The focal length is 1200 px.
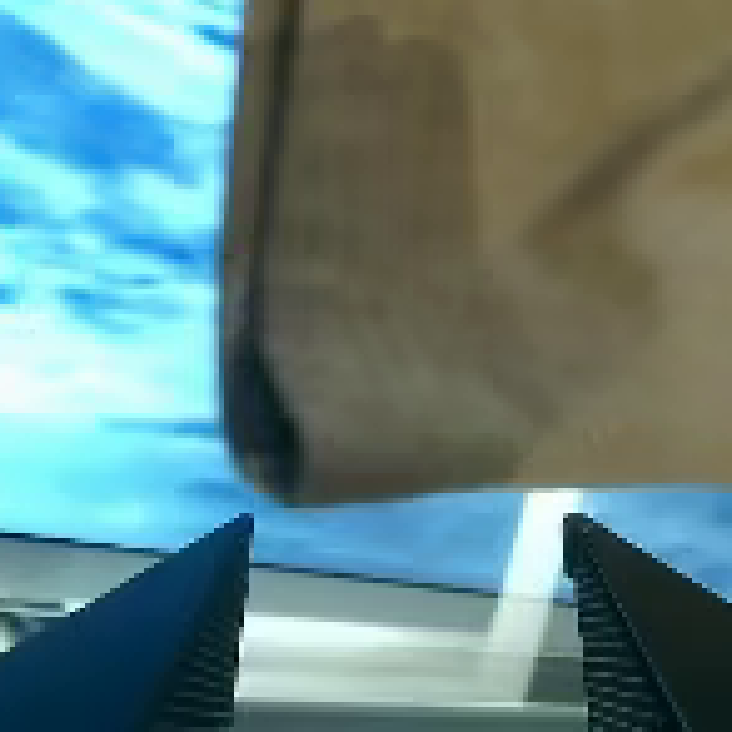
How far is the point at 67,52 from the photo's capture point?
0.17 meters

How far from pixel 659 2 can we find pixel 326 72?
7.0cm

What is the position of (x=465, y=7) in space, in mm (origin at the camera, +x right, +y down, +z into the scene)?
(17, -62, 205)

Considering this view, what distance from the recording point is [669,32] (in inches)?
8.91

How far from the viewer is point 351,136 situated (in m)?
0.20

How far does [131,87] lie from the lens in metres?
0.18

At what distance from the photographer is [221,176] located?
7.47 inches

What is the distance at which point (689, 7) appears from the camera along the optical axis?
22.6 cm

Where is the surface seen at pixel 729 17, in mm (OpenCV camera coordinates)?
(71, -68, 231)

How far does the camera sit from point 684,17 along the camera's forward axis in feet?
0.74

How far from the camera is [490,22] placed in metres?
0.21

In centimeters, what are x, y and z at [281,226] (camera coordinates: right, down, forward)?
(-1.4, -2.3, 20.1)

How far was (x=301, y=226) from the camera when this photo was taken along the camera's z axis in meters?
0.20
